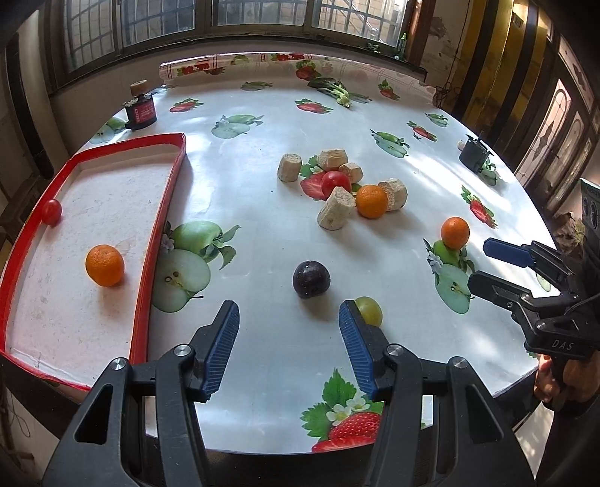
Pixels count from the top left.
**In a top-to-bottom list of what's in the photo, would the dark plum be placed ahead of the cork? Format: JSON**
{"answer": "no"}

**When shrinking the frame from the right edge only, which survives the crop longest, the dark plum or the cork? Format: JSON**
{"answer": "the cork"}

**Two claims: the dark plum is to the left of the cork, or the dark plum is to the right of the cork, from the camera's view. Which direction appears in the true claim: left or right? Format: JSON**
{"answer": "right"}

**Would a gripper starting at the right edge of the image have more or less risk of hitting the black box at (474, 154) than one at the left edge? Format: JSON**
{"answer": "more"}

